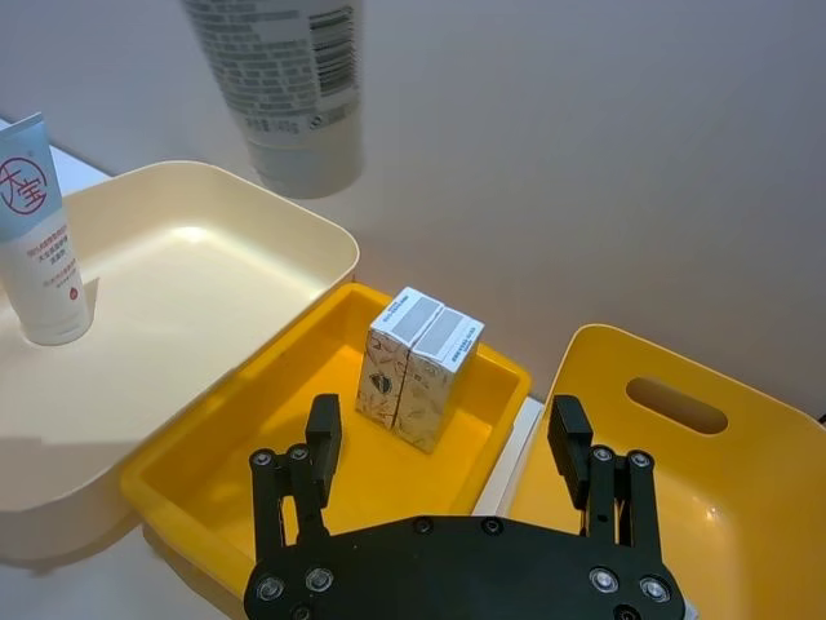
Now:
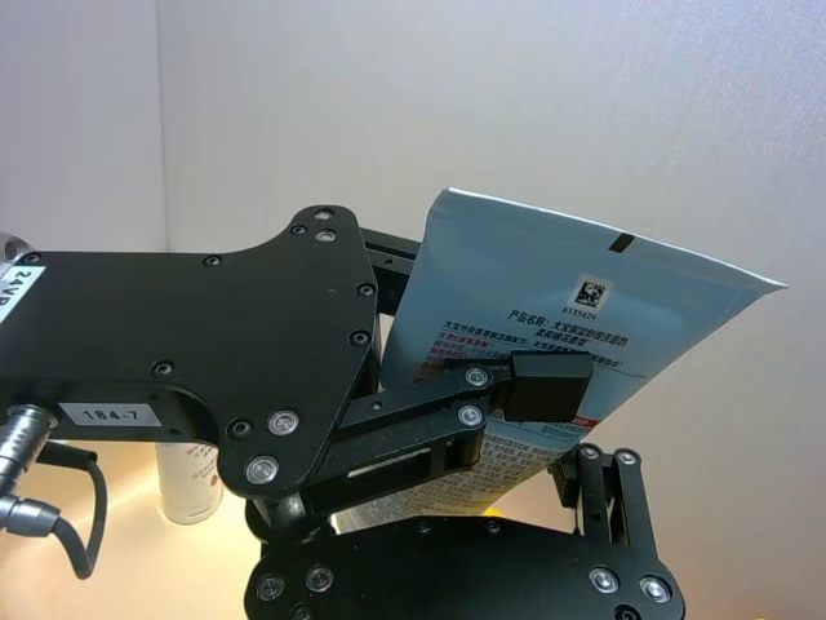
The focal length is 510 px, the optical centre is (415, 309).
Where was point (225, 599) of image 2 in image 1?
[107, 399]
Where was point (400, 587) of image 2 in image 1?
on the gripper
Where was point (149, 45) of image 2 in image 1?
out of view
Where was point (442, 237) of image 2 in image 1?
moved
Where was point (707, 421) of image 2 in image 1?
[539, 150]
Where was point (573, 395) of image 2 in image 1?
on the gripper
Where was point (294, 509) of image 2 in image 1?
on the gripper
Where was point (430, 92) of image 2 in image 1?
out of view
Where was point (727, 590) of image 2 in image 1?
[571, 313]
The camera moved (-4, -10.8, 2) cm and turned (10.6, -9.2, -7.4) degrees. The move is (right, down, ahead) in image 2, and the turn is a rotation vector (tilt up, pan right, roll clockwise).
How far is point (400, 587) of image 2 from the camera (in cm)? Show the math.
Same point in image 1: it moves with the camera, so can't triangulate
Estimated depth ≈ 10.5 cm
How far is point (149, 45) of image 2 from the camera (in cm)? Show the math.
Same point in image 1: out of view, so can't triangulate
Estimated depth ≈ 56.5 cm
